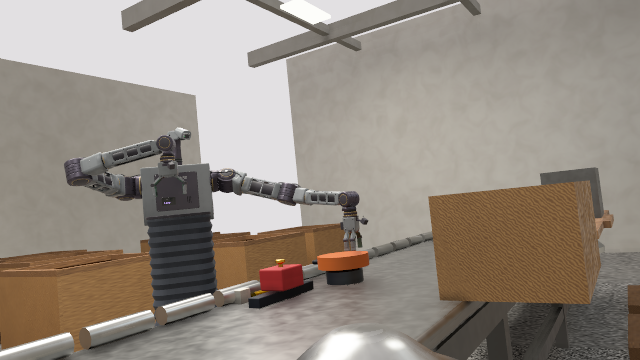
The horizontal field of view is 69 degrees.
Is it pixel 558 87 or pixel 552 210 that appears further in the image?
pixel 558 87

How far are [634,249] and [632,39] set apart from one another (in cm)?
333.9

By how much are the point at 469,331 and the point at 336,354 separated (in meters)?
0.928

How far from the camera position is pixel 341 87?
1040.5cm

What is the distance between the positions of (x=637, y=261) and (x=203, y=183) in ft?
21.945

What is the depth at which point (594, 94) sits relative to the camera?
7.765 metres

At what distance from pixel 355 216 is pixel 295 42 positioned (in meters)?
7.823

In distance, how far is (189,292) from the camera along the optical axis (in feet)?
7.529

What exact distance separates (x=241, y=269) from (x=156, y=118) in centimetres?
859.2

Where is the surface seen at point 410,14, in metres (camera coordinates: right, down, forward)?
(1.559, -2.852, 8.102)

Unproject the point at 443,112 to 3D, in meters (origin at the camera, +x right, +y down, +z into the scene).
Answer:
(2.404, -1.314, 9.153)

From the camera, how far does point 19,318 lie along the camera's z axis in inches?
155.77

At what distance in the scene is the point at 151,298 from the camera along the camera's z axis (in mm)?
4308

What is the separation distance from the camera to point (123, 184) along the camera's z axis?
2327 mm

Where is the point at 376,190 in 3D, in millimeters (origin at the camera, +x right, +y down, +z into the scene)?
(1196, 222, 9951)

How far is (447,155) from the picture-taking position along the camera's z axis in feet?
29.904

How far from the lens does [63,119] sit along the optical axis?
1033.5 cm

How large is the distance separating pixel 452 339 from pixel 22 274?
3.860 metres

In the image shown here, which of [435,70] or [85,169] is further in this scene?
[435,70]

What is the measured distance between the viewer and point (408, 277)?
209.8cm

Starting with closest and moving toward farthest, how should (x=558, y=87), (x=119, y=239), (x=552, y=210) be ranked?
(x=552, y=210), (x=558, y=87), (x=119, y=239)

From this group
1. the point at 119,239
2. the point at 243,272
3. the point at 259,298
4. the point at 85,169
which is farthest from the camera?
the point at 119,239

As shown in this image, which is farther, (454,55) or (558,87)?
(454,55)
